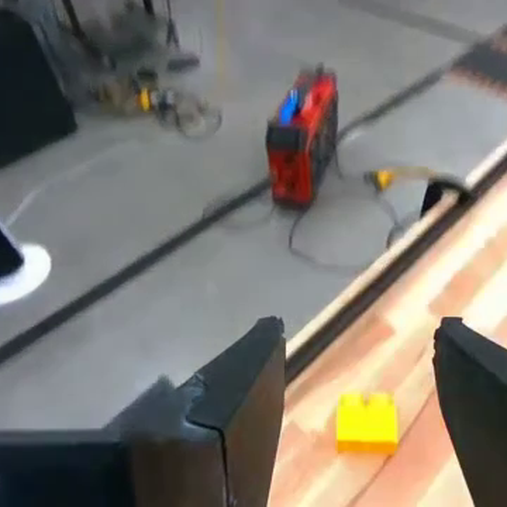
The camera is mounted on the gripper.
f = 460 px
The orange-yellow block — how far ahead of the fingertips along the approach axis?
A. 29.3 centimetres
B. 47.4 centimetres
A.
I'm aiming for the orange-yellow block: left or right from here?
A. left
B. right
B.
Seen from my wrist camera, is the orange-yellow block above or below my line, and how far?
A. 26.7 centimetres up
B. 26.7 centimetres down
B.
